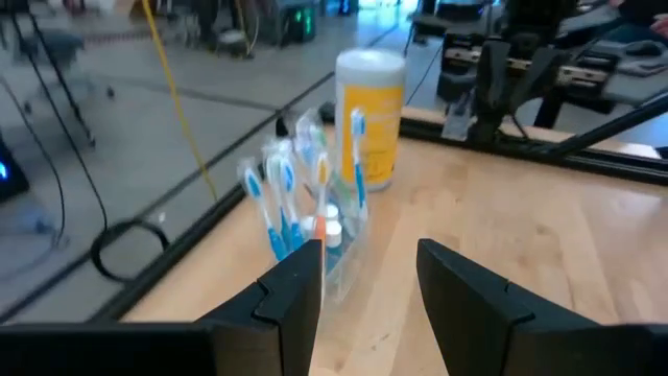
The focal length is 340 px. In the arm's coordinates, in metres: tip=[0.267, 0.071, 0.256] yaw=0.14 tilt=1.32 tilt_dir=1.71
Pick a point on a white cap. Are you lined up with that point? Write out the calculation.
White cap: pixel (332, 228)
Spot straight below the gripper: below the picture
Error right in the picture ≈ -0.012 m
Error up in the picture ≈ 0.204 m
Picture right, in the arm's axes = (cos(yaw), sin(yaw)) = (cos(0.14), sin(0.14)) = (0.990, 0.140)
Picture up, in the arm's axes = (-sin(yaw), cos(yaw)) = (-0.140, 0.990)
Move = error right × picture right + error up × picture up = -0.012 × (0.990, 0.140) + 0.204 × (-0.140, 0.990) = (-0.040, 0.200) m
New position = tip + move = (0.267, 0.071) + (-0.040, 0.200) = (0.227, 0.271) m
Length of the move = √((-0.040)² + 0.200²) = 0.204 m
Lined up (within 0.02 m)? 0.204 ≥ 0.02, so no
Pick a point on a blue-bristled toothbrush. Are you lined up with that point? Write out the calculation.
Blue-bristled toothbrush: pixel (272, 165)
Spot straight below the gripper: below the picture
Error right in the picture ≈ -0.072 m
Error up in the picture ≈ 0.212 m
Picture right, in the arm's axes = (cos(yaw), sin(yaw)) = (cos(0.14), sin(0.14)) = (0.990, 0.140)
Picture up, in the arm's axes = (-sin(yaw), cos(yaw)) = (-0.140, 0.990)
Move = error right × picture right + error up × picture up = -0.072 × (0.990, 0.140) + 0.212 × (-0.140, 0.990) = (-0.101, 0.200) m
New position = tip + move = (0.267, 0.071) + (-0.101, 0.200) = (0.166, 0.271) m
Length of the move = √((-0.101)² + 0.200²) = 0.224 m
Lined up (within 0.02 m)? 0.224 ≥ 0.02, so no
